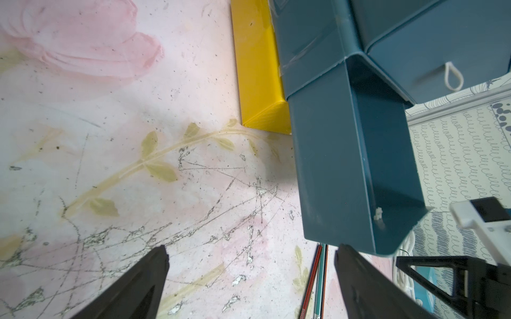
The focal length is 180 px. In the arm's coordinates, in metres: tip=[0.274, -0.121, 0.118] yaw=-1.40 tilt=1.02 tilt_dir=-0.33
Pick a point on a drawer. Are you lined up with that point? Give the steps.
Drawer: pixel (331, 165)
Where the gripper would land if it went straight down: (187, 245)
Error right in the picture ~ 0.070 m
Error up in the picture ~ 0.058 m
Picture right, in the arm's axes = (cos(yaw), sin(yaw)) = (cos(-1.40), sin(-1.40)) = (0.170, -0.985)
Picture up, in the arm's axes = (-sin(yaw), cos(yaw)) = (0.985, 0.170)
Move = error right * picture right + error up * picture up = 0.070 * (0.170, -0.985) + 0.058 * (0.985, 0.170) = (0.069, -0.059) m
New position = tip + move = (0.274, -0.121) + (0.069, -0.059) = (0.343, -0.180) m
Distance to move = sqrt(0.069**2 + (-0.059)**2) = 0.091 m
Lined up (within 0.02 m)? 0.091 >= 0.02, so no
